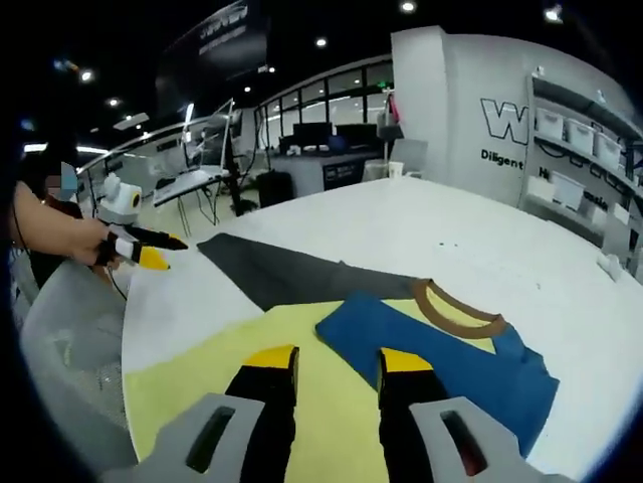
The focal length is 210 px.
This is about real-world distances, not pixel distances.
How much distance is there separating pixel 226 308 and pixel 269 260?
0.420ft

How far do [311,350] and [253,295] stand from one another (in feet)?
0.42

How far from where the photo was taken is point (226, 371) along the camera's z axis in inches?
7.09

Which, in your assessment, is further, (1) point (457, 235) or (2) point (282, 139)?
(2) point (282, 139)

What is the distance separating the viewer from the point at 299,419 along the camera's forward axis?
143mm

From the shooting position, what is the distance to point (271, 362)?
0.09 meters

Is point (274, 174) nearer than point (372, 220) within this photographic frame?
No

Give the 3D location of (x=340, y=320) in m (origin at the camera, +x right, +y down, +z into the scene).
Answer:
(0.008, 0.081, 0.241)

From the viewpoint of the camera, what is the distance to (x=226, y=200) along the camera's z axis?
11.739 feet

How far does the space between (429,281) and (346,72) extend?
4.48 meters

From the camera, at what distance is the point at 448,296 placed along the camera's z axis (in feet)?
0.87

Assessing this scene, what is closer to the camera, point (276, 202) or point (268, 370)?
point (268, 370)

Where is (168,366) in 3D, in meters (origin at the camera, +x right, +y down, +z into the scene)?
(-0.199, 0.139, 0.170)

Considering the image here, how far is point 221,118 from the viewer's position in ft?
1.78

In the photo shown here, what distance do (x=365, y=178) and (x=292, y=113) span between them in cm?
386.4

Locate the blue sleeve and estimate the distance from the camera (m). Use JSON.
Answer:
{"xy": [422, 347], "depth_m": 0.200}

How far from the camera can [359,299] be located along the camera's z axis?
0.892 feet

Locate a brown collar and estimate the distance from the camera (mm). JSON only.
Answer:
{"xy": [452, 309], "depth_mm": 243}

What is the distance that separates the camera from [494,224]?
0.48 m
